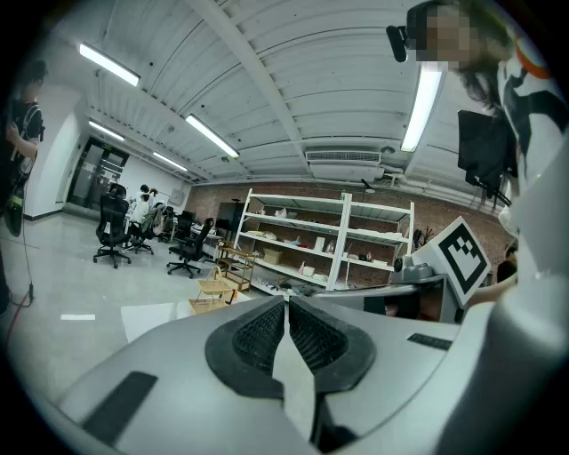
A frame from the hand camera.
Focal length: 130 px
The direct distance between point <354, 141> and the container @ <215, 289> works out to 269.4 centimeters.
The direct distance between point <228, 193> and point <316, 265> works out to 348.5 centimeters.
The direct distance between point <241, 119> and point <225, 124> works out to 41.1 centimeters.
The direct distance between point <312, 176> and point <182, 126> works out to 315.5 centimeters.
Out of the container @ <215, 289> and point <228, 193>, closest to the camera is the container @ <215, 289>.
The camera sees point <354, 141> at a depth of 187.9 centimeters.
